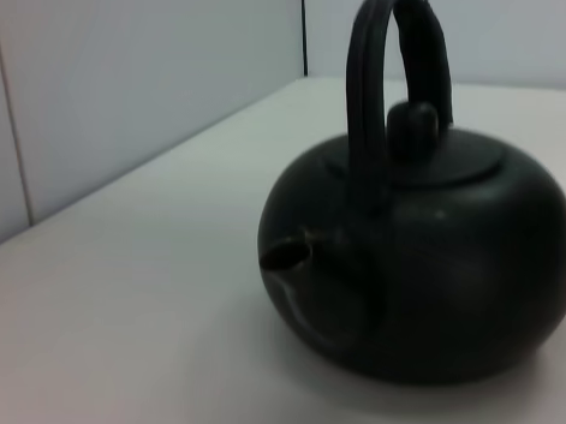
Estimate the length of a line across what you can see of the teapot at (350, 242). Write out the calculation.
Real size: about 11.9 cm
Endpoints: (270, 299), (498, 140)
Apparent size = sqrt((498 - 270)^2 + (299 - 140)^2) = 278 px
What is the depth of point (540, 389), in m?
0.293
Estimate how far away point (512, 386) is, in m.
0.296
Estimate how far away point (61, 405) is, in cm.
30.8
